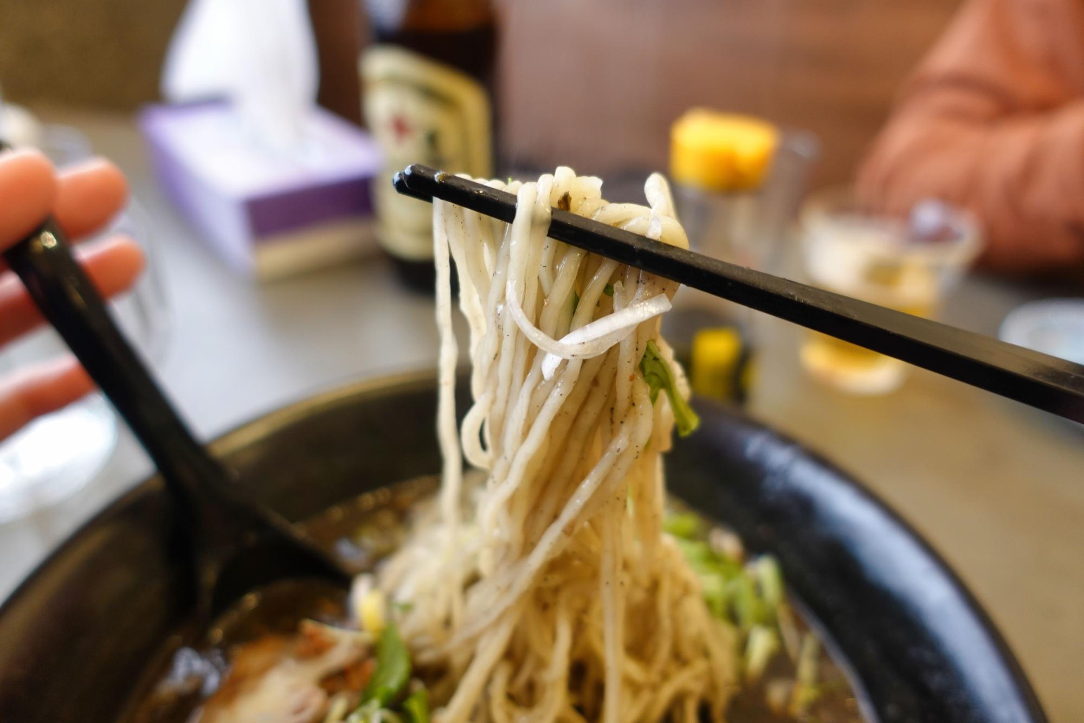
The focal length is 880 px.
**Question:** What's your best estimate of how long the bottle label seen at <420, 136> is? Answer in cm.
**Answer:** 9.5 cm

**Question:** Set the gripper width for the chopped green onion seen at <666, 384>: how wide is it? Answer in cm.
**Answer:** 0.6 cm

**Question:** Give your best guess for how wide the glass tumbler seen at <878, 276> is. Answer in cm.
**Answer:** 7.2 cm

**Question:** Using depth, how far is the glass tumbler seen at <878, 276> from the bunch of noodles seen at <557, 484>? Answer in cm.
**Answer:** 24.8 cm

